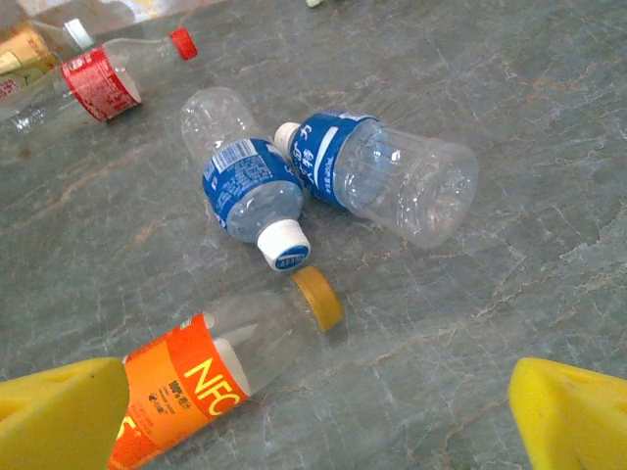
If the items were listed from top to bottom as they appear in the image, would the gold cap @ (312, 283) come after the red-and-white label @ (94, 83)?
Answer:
Yes.
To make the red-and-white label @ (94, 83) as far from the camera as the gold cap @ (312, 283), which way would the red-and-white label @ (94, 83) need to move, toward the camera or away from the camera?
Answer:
Toward the camera.
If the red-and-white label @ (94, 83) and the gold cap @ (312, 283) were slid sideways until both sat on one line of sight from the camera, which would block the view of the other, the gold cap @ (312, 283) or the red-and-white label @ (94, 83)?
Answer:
The gold cap.
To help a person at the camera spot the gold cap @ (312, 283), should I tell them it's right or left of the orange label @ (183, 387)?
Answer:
Right.
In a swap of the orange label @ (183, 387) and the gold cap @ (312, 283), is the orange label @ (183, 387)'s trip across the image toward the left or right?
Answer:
Right.
